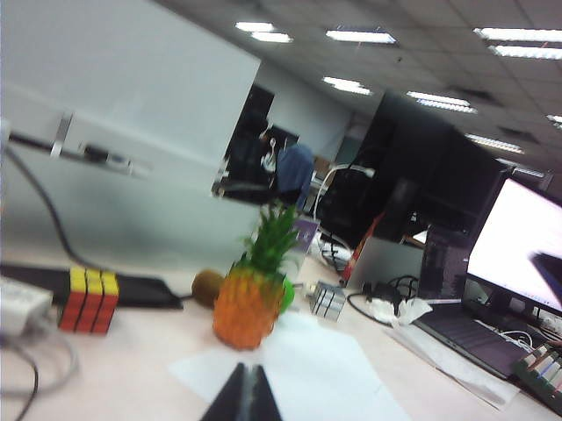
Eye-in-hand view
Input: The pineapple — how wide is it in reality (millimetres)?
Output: 82 mm
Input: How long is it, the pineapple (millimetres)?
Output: 217 mm
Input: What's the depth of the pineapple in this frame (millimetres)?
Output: 579 mm
